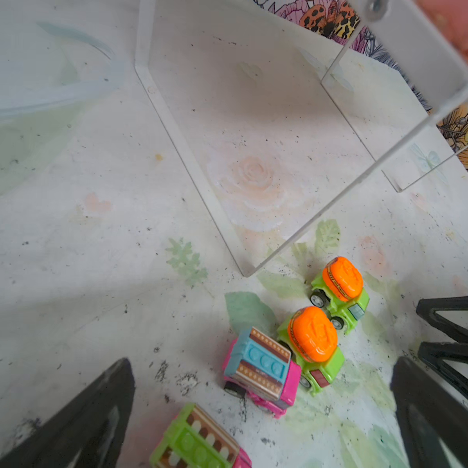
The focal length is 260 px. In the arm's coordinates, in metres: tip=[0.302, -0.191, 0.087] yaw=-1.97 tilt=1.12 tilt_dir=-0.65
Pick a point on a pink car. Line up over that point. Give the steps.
Pink car: pixel (262, 374)
Spot straight below the gripper: (200, 392)
Gap right in the image ≈ 0.023 m
Gap up in the image ≈ 0.007 m
Image right, in the arm's axes = (cos(yaw), sin(yaw)) = (cos(-1.97), sin(-1.97)) = (-0.389, -0.921)
Image up, in the arm's axes = (-sin(yaw), cos(yaw)) = (0.921, -0.389)
Move = gap right × image right + gap up × image up = 0.023 × (-0.389, -0.921) + 0.007 × (0.921, -0.389) = (-0.002, -0.024) m
Target = tip + move = (0.302, -0.191) + (-0.002, -0.024) = (0.300, -0.215) m
Length of the move = √((-0.002)² + (-0.024)²) = 0.024 m
Lined up to begin with (within 0.02 m)? 0.024 ≥ 0.02, so no
